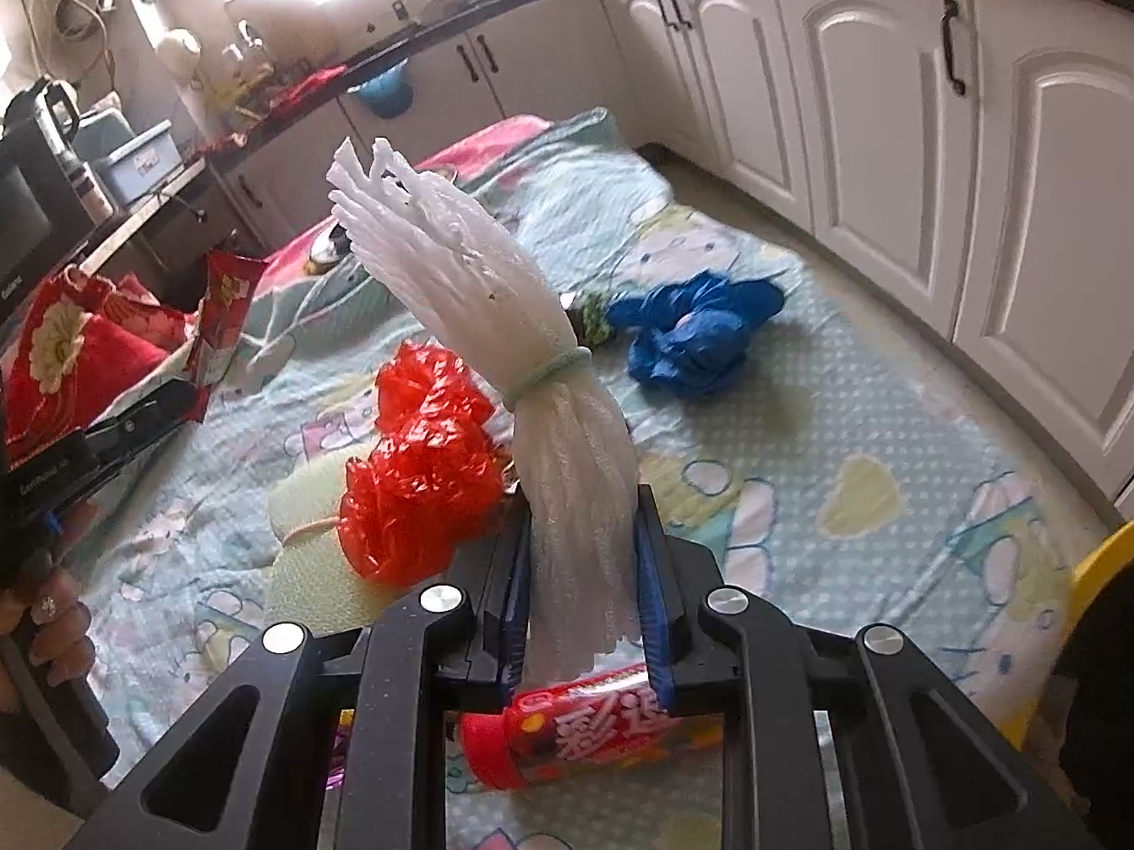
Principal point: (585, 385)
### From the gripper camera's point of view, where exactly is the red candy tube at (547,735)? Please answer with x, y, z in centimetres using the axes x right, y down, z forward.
(-1.1, 10.9, 12.9)

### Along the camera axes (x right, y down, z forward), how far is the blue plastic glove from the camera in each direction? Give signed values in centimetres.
(5.1, -2.0, 22.6)

